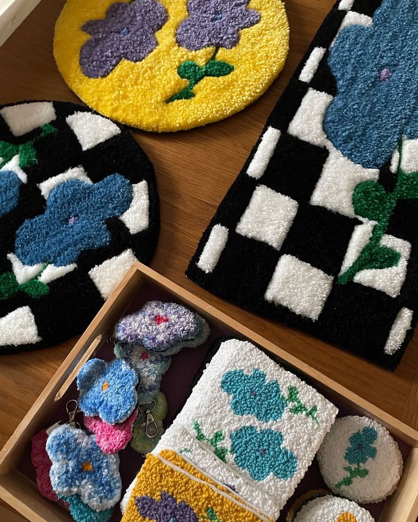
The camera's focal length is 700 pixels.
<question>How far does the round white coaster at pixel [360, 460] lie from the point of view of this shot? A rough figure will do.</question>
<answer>The camera is 762 millimeters from the round white coaster at pixel [360, 460].</answer>
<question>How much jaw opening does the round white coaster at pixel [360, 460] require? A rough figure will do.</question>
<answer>98 millimeters or so.</answer>
